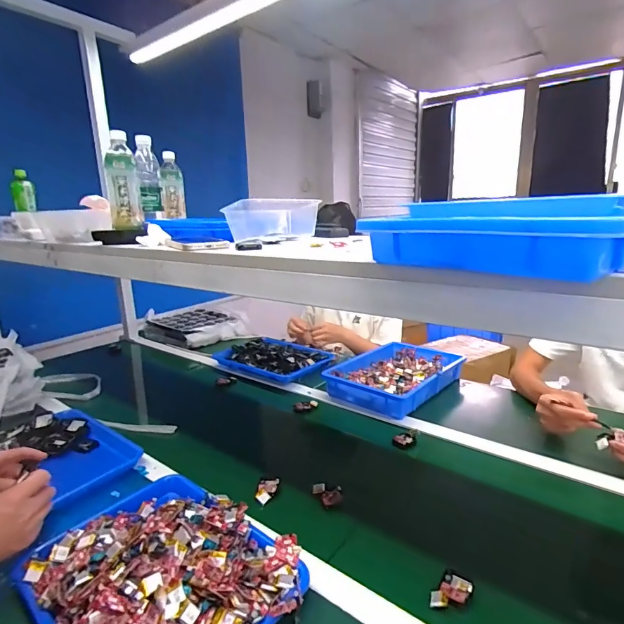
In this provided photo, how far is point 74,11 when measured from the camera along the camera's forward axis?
4.116 ft

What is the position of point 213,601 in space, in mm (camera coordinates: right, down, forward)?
(-111, 326, 456)

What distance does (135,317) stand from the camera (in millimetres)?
1588

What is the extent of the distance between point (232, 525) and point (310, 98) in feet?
8.816

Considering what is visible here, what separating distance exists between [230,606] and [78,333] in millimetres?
1857

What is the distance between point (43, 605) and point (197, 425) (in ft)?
1.474

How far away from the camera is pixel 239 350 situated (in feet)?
4.120

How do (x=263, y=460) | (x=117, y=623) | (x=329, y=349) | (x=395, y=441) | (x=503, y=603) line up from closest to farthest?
(x=117, y=623) → (x=503, y=603) → (x=395, y=441) → (x=263, y=460) → (x=329, y=349)

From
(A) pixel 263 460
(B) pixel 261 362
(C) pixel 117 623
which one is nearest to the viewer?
(C) pixel 117 623

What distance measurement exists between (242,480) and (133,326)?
2.883ft

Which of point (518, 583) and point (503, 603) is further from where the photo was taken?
point (518, 583)

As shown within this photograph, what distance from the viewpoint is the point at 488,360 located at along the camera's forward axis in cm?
234.0

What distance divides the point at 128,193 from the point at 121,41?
89.5cm

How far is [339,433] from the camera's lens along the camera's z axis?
116.4 centimetres

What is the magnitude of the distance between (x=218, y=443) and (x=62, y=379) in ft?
1.747

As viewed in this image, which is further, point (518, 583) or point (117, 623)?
point (518, 583)

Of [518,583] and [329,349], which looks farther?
[329,349]

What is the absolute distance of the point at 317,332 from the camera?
128.6 cm

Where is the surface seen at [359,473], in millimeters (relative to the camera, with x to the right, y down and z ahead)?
(134, 457, 1151)

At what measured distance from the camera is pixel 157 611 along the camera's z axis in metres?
0.428

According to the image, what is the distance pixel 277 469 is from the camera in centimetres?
105.5

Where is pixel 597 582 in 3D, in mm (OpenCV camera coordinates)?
(597, 565, 848)

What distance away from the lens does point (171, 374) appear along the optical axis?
1.773 metres
